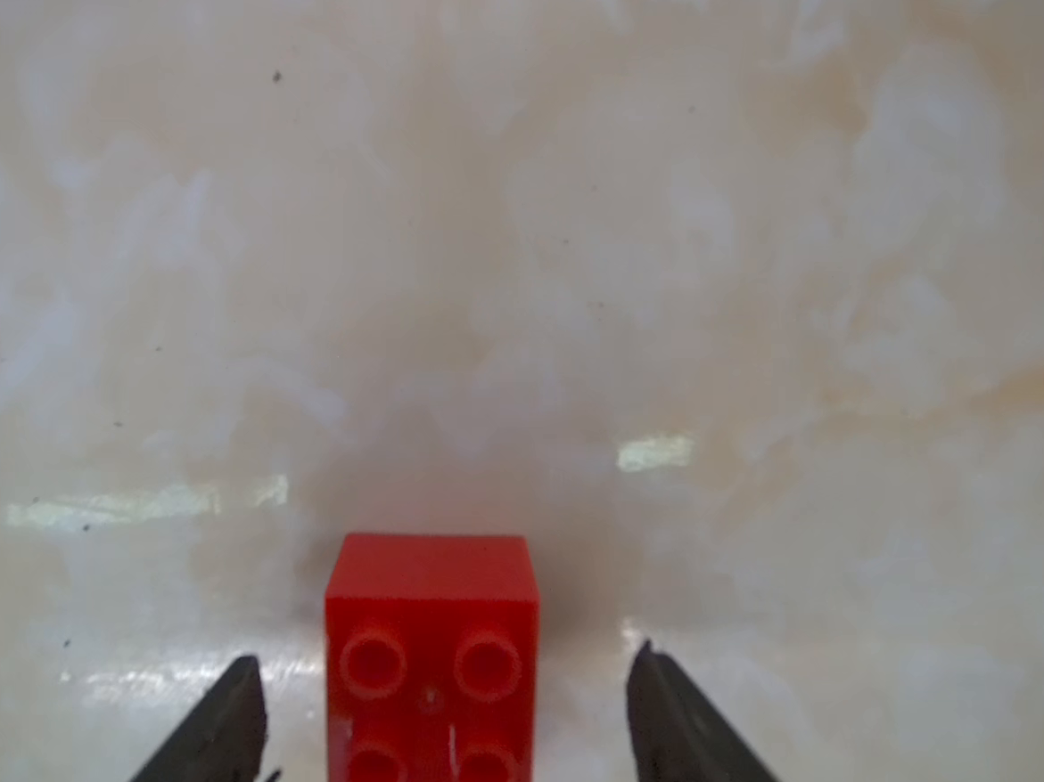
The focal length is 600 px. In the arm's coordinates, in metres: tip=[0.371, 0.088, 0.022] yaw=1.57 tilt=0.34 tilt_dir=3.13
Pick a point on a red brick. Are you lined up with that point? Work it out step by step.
Red brick: at (429, 714)
Spot straight below the gripper: (457, 704)
Gap right in the image ≈ -0.004 m
Gap up in the image ≈ 0.007 m
Image right, in the arm's axes = (cos(yaw), sin(yaw)) = (cos(1.57), sin(1.57)) = (0.001, 1.000)
Image up, in the arm's axes = (-sin(yaw), cos(yaw)) = (-1.000, 0.001)
Move = gap right * image right + gap up * image up = -0.004 * (0.001, 1.000) + 0.007 * (-1.000, 0.001) = (-0.007, -0.004) m
New position = tip + move = (0.371, 0.088) + (-0.007, -0.004) = (0.364, 0.084) m
Distance to move = sqrt((-0.007)^2 + (-0.004)^2) = 0.008 m
Lined up (within 0.02 m)? 0.008 < 0.02, so yes
